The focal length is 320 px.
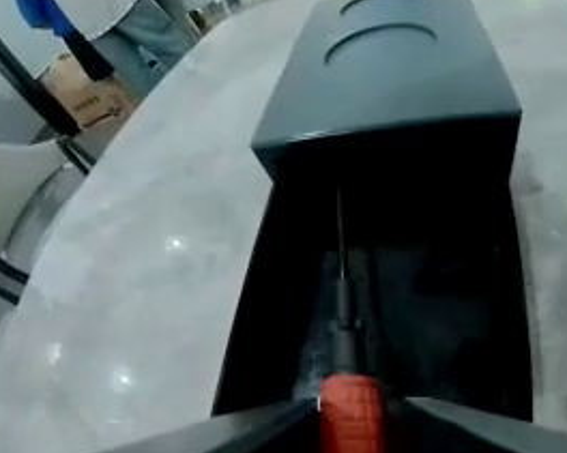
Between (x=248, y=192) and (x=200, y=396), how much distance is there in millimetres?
163

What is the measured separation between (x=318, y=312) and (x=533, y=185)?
162mm

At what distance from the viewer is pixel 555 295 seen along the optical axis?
13.0 centimetres

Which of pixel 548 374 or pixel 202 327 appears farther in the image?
pixel 202 327

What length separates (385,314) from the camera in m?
0.174

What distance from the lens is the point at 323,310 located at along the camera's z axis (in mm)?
198

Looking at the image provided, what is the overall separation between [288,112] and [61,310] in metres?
0.297

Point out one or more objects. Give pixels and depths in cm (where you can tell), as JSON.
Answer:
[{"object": "dark shaft", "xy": [344, 282]}, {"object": "open black box", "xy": [389, 265], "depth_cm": 19.1}]

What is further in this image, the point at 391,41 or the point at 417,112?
the point at 391,41

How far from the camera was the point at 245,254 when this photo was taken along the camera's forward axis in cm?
24.1

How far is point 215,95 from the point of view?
0.432m

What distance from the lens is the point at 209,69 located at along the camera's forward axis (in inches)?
19.98

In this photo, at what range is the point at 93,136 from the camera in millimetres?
3003

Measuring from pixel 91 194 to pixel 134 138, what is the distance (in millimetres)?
100

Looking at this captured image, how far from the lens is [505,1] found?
31.6cm

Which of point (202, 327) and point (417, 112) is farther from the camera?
point (202, 327)

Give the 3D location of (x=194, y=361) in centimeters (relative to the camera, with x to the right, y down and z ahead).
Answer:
(-6.1, 8.8, 20.7)

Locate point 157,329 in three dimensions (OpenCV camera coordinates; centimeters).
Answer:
(-9.5, 7.5, 23.6)
